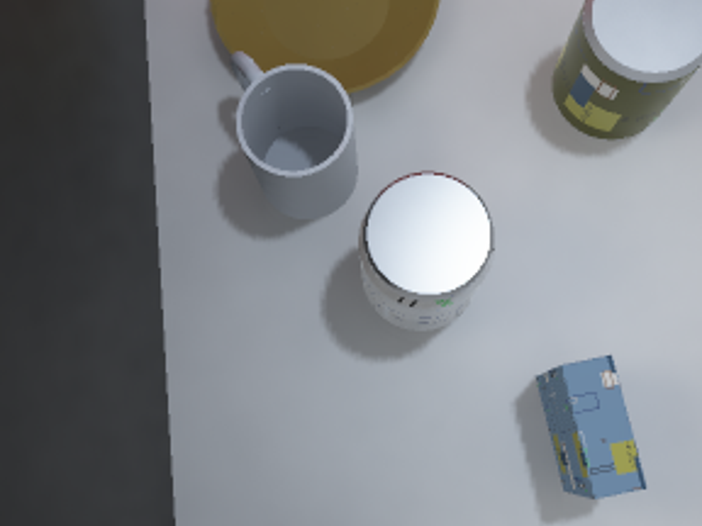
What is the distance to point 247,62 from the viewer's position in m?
0.567

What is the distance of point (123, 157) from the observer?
22.26 inches

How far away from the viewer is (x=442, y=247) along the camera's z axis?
50.5 centimetres

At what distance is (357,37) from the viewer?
0.659 m

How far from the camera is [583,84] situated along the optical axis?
0.582 meters
